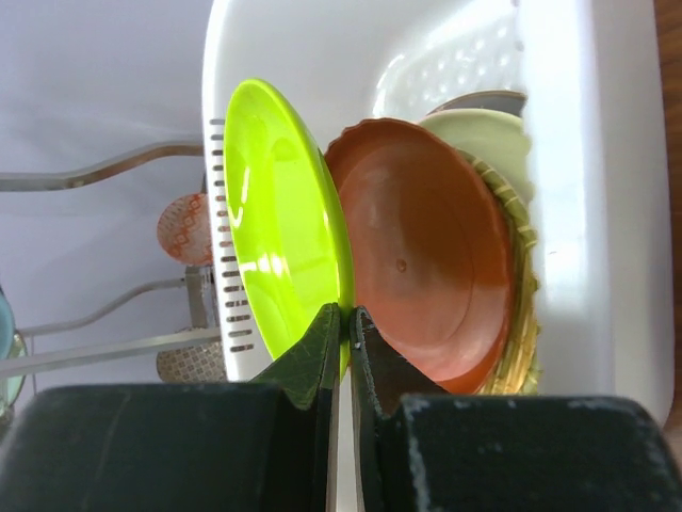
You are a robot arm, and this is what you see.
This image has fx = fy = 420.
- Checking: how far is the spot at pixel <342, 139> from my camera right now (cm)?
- The depth is 26 cm.
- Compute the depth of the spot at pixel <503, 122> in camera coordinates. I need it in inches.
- 8 in.
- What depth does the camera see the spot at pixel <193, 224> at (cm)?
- It's 62 cm away.
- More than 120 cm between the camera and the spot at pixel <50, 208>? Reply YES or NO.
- NO
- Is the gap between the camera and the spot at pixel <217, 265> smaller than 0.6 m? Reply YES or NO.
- YES
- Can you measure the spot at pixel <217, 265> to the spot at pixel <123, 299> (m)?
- ~0.58 m
